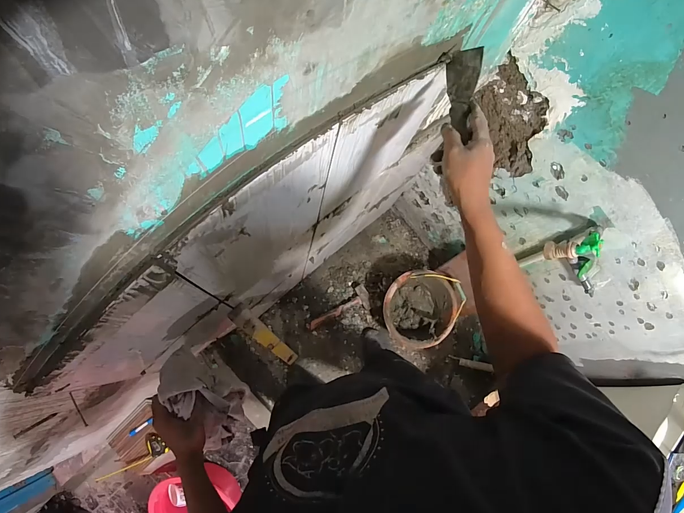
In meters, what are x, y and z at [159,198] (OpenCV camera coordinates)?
(-0.156, -0.049, 0.265)

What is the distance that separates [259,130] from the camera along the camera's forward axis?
0.30m

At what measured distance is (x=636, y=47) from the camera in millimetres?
352

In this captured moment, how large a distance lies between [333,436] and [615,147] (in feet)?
2.42

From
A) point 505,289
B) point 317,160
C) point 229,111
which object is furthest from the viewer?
point 317,160

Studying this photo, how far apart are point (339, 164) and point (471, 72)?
0.24 metres

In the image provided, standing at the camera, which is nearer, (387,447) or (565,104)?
(387,447)

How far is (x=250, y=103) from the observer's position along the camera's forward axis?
0.838ft

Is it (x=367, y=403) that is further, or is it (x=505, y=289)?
(x=505, y=289)

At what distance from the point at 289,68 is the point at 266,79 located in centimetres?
2.2

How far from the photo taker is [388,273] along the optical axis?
4.846ft

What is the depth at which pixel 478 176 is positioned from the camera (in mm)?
373

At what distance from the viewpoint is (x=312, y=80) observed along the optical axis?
0.29 meters

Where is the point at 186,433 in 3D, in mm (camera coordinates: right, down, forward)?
(-240, 267, 442)

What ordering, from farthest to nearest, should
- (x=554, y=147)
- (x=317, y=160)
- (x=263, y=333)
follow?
(x=263, y=333)
(x=554, y=147)
(x=317, y=160)

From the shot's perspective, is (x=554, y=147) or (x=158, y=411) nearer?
(x=158, y=411)

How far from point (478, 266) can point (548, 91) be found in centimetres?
49.5

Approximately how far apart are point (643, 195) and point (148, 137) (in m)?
0.85

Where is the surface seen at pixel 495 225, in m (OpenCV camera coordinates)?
(0.177, -0.036, 0.374)

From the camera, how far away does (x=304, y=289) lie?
4.608ft

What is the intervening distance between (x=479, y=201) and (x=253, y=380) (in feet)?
3.82

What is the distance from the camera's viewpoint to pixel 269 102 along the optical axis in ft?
0.90

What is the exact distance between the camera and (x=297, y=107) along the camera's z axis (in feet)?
1.02
